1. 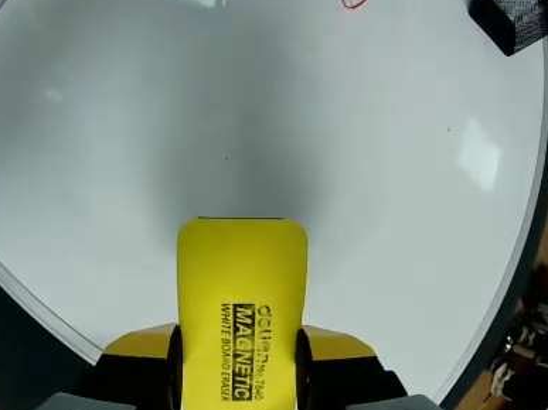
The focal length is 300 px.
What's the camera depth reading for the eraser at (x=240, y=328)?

103 millimetres.

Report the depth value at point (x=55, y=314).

162 millimetres.

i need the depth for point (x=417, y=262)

202 millimetres.

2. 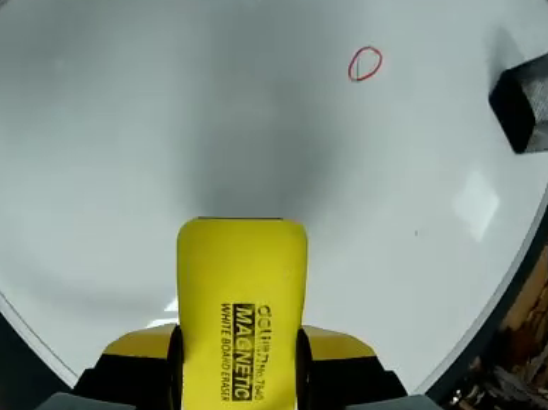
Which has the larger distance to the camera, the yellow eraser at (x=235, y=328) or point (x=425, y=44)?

Point (x=425, y=44).

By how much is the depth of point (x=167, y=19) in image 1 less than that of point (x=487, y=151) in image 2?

53 millimetres.

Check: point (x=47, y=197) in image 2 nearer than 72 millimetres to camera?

No.

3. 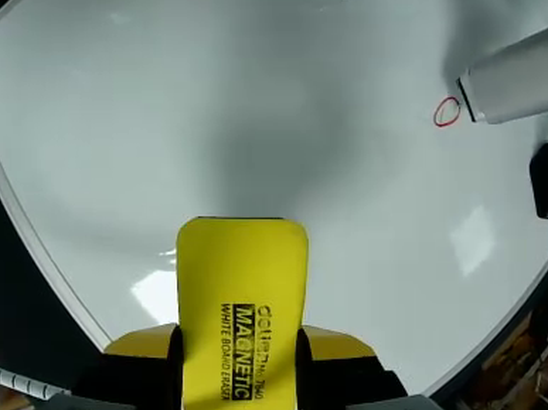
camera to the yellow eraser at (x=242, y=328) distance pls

106 millimetres.

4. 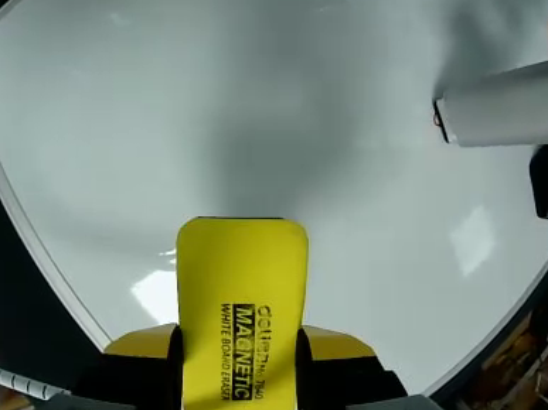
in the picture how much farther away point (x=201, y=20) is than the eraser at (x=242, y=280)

73 millimetres.

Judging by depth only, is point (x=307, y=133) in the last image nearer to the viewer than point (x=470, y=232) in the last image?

Yes.

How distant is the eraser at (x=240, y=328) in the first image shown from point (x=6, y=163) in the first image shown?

212 millimetres.

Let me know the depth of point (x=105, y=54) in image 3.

173 millimetres.

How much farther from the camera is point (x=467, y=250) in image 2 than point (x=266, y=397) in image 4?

121 millimetres.

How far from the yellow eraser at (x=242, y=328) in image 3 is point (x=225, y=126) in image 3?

135 millimetres.

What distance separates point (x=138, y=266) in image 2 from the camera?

185 millimetres.

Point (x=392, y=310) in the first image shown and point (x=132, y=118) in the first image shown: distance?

227 millimetres.

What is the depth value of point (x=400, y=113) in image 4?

213 millimetres.

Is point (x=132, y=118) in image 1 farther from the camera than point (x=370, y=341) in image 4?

No.

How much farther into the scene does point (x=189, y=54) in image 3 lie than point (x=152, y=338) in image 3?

89 millimetres.

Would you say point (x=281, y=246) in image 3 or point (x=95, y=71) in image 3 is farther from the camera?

Point (x=95, y=71) in image 3.

